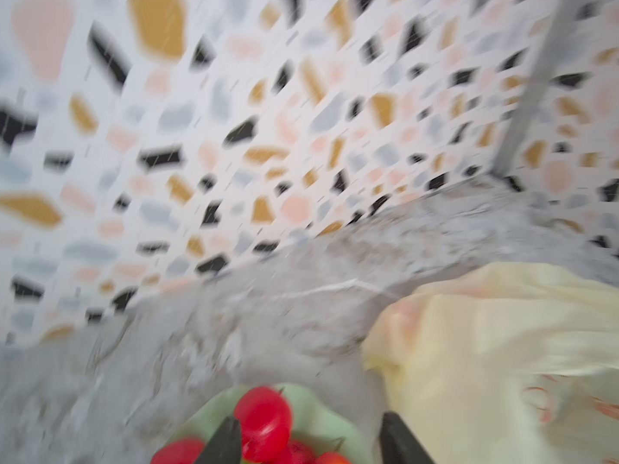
* **fingertip centering move for the green plate near (322, 429) (m; use signs: + is right and up):** (0.01, -0.19)
* **measured fingertip distance to the speckled red fruit near (261, 409) (m):** 0.19
